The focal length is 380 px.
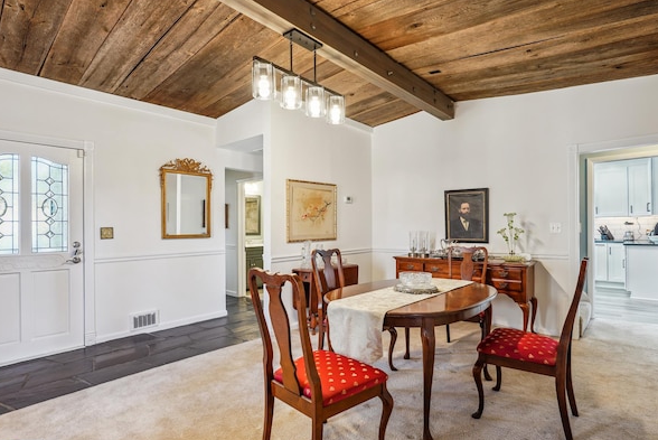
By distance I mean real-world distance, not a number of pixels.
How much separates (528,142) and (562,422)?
124 inches

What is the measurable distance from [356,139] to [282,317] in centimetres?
401

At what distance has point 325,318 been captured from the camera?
3.00 metres

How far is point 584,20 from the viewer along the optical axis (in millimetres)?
2767

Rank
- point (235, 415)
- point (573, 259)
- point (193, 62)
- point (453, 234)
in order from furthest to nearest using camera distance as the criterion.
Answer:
point (453, 234), point (573, 259), point (193, 62), point (235, 415)

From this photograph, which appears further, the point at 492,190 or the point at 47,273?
the point at 492,190

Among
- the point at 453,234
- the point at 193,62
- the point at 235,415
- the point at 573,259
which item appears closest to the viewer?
the point at 235,415

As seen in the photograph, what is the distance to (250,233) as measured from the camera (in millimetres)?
7124

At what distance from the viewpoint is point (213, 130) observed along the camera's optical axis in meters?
4.88

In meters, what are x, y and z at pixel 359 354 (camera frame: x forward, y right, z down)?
(2.18, 0.18, 0.77)

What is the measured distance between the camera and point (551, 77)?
3.90 metres

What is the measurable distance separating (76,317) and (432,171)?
436cm

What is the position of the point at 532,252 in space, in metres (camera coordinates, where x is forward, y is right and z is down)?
(4.33, 2.29, 0.37)

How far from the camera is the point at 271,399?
1949 mm

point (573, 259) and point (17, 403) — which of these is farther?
point (573, 259)

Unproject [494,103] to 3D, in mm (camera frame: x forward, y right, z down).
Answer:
(4569, 1948, -1372)

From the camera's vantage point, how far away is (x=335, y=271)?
139 inches

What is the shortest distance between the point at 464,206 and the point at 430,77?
5.36ft

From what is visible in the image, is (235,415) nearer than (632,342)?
Yes

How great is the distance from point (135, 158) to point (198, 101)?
93cm

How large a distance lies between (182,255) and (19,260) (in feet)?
5.14

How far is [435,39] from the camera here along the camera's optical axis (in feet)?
10.3

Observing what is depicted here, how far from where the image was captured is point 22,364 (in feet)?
10.8
